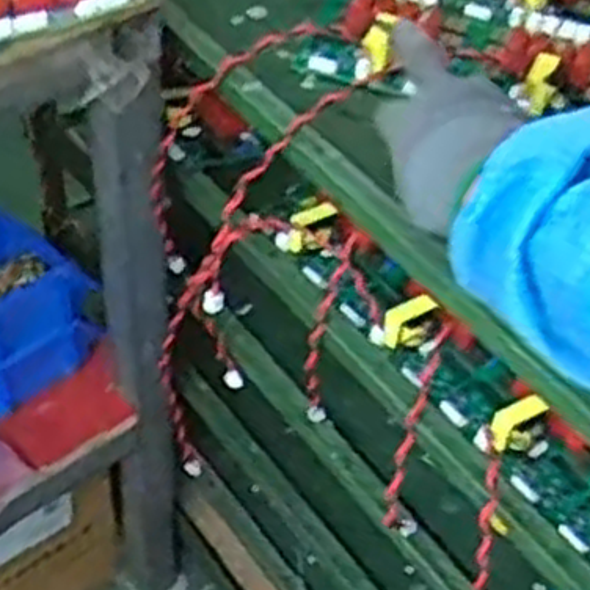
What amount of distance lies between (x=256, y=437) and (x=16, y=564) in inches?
11.55

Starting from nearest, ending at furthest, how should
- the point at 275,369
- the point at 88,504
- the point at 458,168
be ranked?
the point at 458,168 < the point at 275,369 < the point at 88,504

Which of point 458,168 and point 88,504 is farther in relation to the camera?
point 88,504

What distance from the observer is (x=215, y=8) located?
849 mm

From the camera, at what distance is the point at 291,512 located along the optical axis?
94.4 centimetres

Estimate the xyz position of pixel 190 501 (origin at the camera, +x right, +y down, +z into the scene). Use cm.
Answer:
(-10.9, 21.5, 112.5)

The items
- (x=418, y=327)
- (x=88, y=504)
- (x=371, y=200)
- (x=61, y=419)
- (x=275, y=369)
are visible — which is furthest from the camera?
(x=88, y=504)

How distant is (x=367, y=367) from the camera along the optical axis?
72.8 cm

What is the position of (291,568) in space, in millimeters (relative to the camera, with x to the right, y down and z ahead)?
(-4, 257, 1011)

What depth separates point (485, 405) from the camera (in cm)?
71.9

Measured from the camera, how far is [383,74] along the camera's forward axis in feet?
2.424

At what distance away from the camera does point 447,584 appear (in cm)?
75.4

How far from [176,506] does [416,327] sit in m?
0.488

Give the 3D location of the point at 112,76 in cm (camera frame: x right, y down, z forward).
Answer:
(-12.0, -14.3, 73.0)

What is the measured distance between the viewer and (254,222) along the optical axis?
2.687 feet

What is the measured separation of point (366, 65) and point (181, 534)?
590 millimetres

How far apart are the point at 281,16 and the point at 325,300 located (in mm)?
232

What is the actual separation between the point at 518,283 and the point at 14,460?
0.575 metres

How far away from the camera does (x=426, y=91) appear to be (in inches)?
23.28

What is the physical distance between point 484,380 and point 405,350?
5.8cm

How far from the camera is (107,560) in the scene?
1.185 metres

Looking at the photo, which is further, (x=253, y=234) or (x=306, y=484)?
(x=306, y=484)
